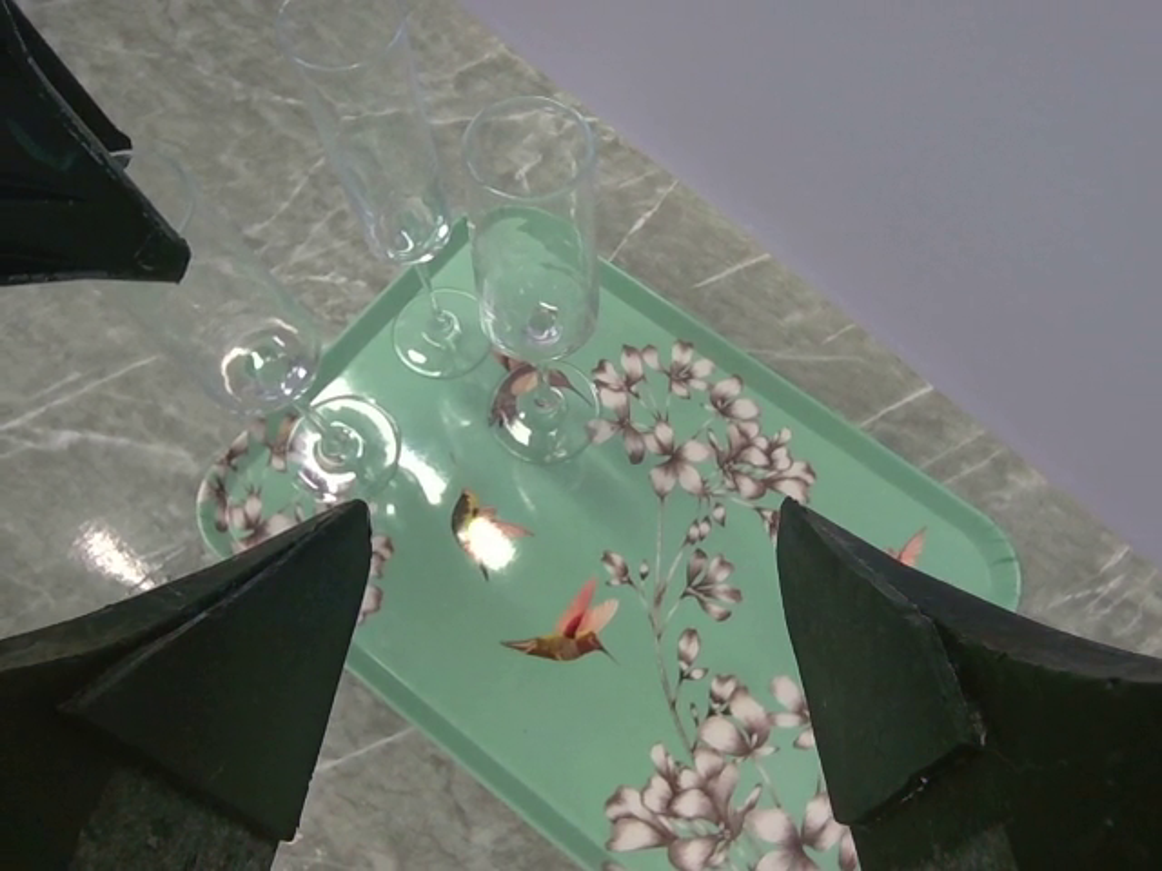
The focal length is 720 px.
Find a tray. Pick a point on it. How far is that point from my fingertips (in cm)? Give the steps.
Where the fingertips would meet: pixel (568, 520), depth ≈ 14.9 cm
Tray: pixel (583, 743), depth ≈ 40.8 cm
Ahead = object depth − fingertip depth = 40.8 − 14.9 = 25.9 cm
Right of the fingertips ≈ -0.1 cm
Down from the fingertips ≈ 16.0 cm
Straight-line distance = √(ahead² + right² + down²) = √(25.9² + (-0.1)² + 16.0²) = 30.4 cm
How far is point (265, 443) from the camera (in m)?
0.458
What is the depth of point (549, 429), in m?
0.471
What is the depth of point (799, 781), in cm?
40.6
